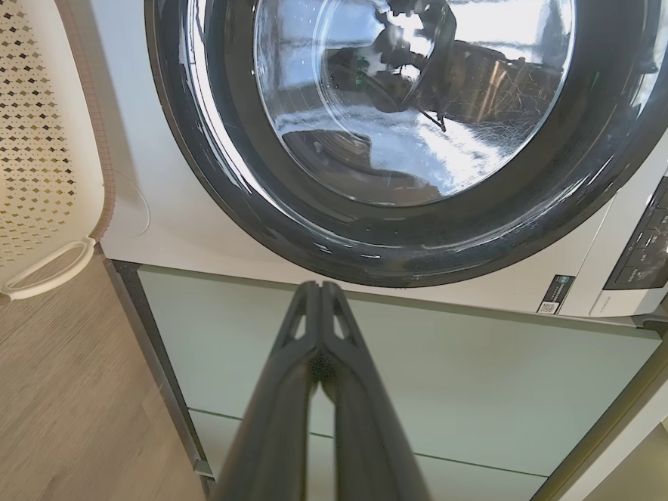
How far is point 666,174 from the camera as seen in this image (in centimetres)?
36.8

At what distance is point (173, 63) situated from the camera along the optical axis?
1.147ft

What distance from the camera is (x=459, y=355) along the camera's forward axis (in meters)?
0.557

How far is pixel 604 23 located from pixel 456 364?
1.491ft

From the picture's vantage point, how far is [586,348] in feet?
1.654

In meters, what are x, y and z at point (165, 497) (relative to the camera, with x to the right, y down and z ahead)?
(-0.420, 0.618, 0.905)

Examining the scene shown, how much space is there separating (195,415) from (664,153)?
3.032ft

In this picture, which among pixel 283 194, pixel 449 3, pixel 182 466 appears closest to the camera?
pixel 449 3

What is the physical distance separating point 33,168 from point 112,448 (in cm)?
56.1

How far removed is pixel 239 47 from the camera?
0.361m

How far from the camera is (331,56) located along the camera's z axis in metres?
0.372

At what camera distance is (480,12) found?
0.328 metres

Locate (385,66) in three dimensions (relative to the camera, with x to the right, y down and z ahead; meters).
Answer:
(0.052, -0.188, 0.374)

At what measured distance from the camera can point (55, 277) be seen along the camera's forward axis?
349mm

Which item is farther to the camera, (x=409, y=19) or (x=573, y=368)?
(x=573, y=368)

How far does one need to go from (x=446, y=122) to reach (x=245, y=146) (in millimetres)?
216

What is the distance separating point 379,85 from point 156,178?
0.303 m

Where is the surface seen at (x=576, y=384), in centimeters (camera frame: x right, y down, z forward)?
(35.3, 19.5, 54.6)

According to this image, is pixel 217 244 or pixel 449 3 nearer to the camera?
pixel 449 3

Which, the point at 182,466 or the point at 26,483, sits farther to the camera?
the point at 182,466

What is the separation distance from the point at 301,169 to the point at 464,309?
0.945ft

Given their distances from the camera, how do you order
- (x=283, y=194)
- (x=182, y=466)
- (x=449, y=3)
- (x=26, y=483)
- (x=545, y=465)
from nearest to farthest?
(x=449, y=3) → (x=283, y=194) → (x=26, y=483) → (x=545, y=465) → (x=182, y=466)

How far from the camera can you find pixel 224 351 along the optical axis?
2.173 ft
